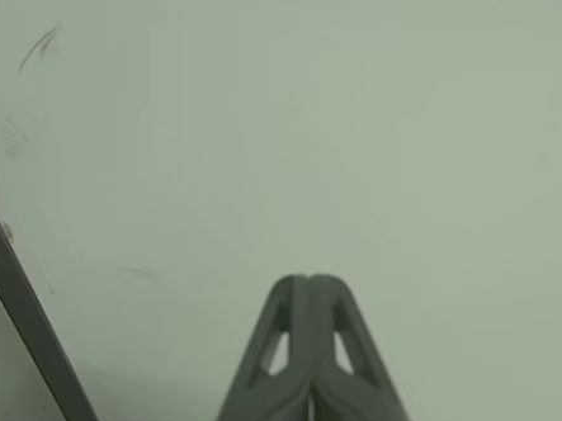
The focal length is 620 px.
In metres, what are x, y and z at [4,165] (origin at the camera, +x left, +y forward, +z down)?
(0.279, 0.647, -0.045)

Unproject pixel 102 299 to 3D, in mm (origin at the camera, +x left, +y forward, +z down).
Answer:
(204, 723, 104)

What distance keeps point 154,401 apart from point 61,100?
410mm

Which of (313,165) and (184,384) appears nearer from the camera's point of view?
(313,165)

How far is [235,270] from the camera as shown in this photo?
66.1 cm

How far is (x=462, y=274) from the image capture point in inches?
23.82

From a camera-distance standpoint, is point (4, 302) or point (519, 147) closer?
point (519, 147)

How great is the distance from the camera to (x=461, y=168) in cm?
54.7

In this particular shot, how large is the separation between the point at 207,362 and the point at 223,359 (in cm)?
2.3

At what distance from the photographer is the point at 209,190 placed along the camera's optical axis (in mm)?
613

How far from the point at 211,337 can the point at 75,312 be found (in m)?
0.167

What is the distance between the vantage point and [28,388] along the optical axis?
786mm

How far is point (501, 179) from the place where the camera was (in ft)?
1.789

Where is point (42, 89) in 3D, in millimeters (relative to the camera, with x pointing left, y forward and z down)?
(219, 592, -111)

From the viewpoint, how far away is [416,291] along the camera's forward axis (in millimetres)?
627

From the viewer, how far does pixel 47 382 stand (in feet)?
2.691

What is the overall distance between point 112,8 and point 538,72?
0.356m

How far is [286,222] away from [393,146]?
134 mm

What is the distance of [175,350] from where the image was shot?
744mm

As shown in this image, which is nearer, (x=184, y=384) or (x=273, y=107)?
(x=273, y=107)

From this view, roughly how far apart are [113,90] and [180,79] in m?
0.067
